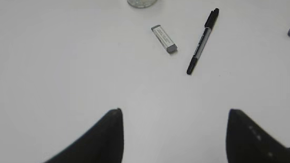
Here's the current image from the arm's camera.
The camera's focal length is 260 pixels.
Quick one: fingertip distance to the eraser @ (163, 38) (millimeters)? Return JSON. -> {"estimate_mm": 301}
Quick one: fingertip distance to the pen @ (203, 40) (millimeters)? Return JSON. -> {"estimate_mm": 304}
